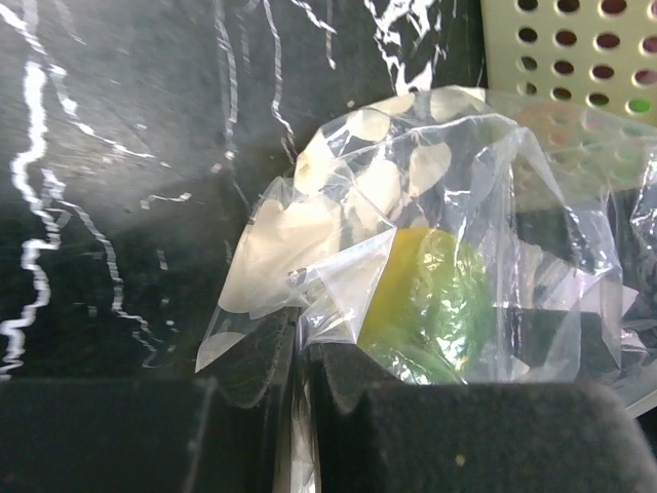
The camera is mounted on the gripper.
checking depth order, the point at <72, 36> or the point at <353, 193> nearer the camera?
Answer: point at <72, 36>
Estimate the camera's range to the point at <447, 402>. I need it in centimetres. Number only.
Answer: 3.3
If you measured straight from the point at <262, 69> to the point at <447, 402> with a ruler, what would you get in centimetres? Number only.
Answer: 11.0
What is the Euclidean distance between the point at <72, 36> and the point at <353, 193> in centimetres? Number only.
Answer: 10.6
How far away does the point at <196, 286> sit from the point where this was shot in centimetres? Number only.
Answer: 12.9
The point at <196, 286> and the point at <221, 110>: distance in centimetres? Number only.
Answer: 5.0
